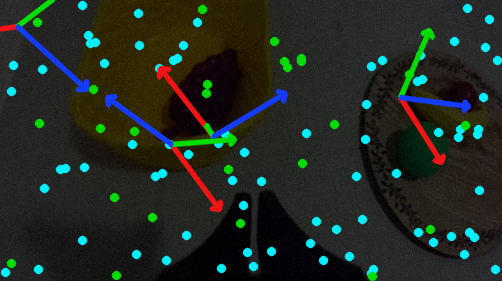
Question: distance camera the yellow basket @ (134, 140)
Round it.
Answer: 26 centimeters or so.

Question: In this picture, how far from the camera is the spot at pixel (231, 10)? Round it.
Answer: It's roughly 40 centimeters from the lens.

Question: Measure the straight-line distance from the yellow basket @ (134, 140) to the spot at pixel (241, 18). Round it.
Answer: Roughly 22 centimeters.

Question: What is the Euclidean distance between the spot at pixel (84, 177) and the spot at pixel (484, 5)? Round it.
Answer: That's roughly 84 centimeters.

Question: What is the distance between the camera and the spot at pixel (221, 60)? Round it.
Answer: 37 centimeters or so.

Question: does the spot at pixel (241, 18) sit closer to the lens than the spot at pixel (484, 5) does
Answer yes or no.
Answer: yes

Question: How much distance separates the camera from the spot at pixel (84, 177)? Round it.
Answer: Looks like 35 centimeters.

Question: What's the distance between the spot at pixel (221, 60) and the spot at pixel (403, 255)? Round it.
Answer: ~33 centimeters

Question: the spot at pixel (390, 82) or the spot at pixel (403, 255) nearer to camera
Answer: The spot at pixel (403, 255).

